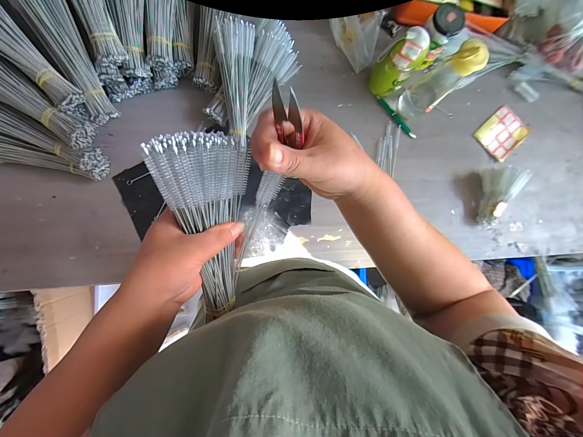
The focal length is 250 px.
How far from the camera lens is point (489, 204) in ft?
1.959

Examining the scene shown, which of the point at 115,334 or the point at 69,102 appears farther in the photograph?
the point at 69,102

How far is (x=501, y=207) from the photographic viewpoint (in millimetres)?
580

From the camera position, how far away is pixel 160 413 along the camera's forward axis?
0.155 m

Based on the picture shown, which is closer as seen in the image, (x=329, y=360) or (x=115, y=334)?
(x=329, y=360)

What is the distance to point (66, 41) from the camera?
42.3 cm

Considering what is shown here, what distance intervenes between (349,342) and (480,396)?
0.074 m

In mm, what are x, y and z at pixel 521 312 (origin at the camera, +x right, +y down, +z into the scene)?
(526, 215, 582)

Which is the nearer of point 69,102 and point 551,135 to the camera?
point 69,102

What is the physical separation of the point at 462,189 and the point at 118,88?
2.602ft

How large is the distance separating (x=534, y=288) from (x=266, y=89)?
95.4cm

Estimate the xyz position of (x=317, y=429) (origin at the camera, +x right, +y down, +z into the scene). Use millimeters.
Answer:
(13, 102, 123)

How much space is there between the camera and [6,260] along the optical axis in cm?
52.5

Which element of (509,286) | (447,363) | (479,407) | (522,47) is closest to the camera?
(479,407)

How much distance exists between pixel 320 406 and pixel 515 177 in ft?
2.174

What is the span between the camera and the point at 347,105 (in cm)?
60.1

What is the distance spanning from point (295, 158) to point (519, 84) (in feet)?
2.545

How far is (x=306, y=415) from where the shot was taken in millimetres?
126

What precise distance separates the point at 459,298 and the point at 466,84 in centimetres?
60.5

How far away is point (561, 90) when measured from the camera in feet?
2.140

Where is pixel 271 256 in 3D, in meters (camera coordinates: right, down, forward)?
(-0.044, 0.085, 0.571)

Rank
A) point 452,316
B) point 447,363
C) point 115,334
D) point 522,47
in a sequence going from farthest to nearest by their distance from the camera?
1. point 522,47
2. point 452,316
3. point 115,334
4. point 447,363

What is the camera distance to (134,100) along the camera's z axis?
0.546 meters
